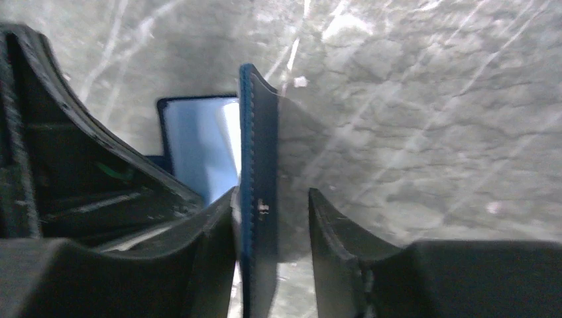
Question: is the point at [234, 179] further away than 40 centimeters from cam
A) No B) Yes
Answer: A) No

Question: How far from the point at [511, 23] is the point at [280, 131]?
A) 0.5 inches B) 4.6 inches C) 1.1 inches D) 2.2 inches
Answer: B) 4.6 inches

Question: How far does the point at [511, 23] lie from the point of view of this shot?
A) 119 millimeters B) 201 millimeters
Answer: A) 119 millimeters

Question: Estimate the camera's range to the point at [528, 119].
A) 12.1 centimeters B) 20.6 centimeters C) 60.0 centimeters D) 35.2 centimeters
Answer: A) 12.1 centimeters

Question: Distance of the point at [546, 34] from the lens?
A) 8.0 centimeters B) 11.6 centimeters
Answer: B) 11.6 centimeters

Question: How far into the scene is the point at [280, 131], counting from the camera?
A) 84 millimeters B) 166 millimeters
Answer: B) 166 millimeters

